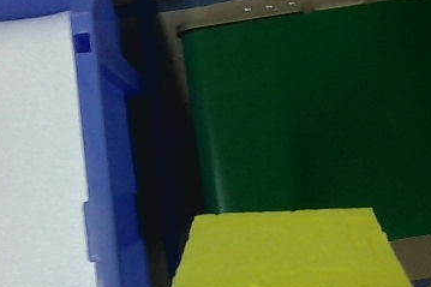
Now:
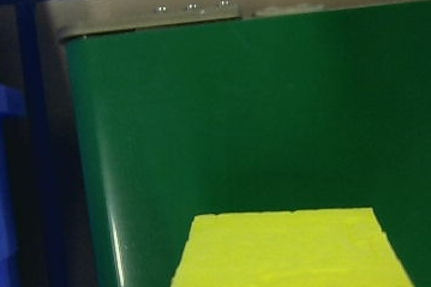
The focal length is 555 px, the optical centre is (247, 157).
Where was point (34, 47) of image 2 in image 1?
[152, 46]
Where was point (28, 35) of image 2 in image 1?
[147, 37]
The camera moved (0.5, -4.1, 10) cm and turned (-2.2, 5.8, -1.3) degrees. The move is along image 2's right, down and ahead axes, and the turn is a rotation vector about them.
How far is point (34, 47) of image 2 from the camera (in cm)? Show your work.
In image 1: (152, 46)
Lens distortion: small
Corrected for the turn = (152, 46) rotated by (2.2, -5.8, 1.3) degrees = (95, 18)
Disparity in x = 95 − 34 = 61 px
Pixels from centre = 95 − 247 = -152 px
Depth = (focal length × move right − pixels from centre × move ahead) / disparity = (555 × 0.5 − (-152) × 10) / 61 = (277.5 − (-1520)) / 61 = 1797.5 / 61 = 29.5 cm
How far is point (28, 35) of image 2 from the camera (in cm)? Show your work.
In image 1: (147, 37)
Lens distortion: small
Corrected for the turn = (147, 37) rotated by (2.2, -5.8, 1.3) degrees = (90, 8)
Disparity in x = 90 − 28 = 62 px
Pixels from centre = 90 − 247 = -157 px
Depth = (focal length × move right − pixels from centre × move ahead) / disparity = (555 × 0.5 − (-157) × 10) / 62 = (277.5 − (-1570)) / 62 = 1847.5 / 62 = 29.8 cm
